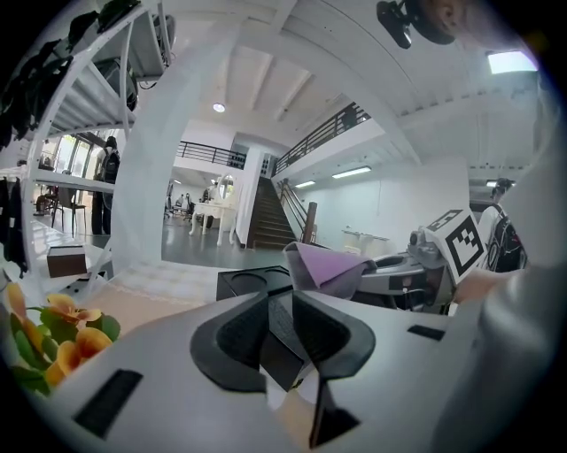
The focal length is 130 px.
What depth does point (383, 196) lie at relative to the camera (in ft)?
8.713

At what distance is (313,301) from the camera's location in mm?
80

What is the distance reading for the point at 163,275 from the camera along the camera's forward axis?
0.313 metres

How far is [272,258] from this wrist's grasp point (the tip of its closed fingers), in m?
2.411

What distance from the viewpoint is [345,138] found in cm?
233.3

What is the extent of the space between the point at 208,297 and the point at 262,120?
6058mm

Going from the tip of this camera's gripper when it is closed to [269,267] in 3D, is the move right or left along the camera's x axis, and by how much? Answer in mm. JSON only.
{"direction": "left", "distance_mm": 42}

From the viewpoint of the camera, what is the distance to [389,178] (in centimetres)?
252.9

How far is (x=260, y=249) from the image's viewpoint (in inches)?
111.81

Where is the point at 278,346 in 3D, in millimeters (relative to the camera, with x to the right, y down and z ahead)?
(-3, 146, 132)

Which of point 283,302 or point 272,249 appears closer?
point 283,302

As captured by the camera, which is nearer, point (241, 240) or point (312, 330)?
point (312, 330)

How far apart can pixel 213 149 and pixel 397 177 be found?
6432 mm

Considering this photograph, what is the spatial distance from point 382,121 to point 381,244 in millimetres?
2261

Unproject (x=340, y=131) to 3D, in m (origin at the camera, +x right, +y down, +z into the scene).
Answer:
(1.465, -2.374, 2.723)

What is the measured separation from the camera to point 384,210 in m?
2.616

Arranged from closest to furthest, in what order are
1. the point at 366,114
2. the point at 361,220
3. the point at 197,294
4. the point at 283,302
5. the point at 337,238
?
the point at 283,302 < the point at 197,294 < the point at 366,114 < the point at 361,220 < the point at 337,238

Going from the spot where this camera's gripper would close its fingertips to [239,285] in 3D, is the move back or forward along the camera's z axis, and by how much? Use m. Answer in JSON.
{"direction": "forward", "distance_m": 0.150}

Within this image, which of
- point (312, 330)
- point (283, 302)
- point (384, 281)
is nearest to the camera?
point (312, 330)

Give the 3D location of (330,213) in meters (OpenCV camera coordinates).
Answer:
(1.511, -0.427, 3.987)

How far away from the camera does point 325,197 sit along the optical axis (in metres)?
4.228

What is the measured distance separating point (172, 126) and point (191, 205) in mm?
4509

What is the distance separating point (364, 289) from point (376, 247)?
3.053 meters

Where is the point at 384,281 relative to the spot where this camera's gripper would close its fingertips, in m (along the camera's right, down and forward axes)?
(0.118, 0.013, 0.023)

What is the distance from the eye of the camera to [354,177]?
338.0 centimetres

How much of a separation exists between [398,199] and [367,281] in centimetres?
335.6

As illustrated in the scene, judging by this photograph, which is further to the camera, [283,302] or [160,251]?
[160,251]
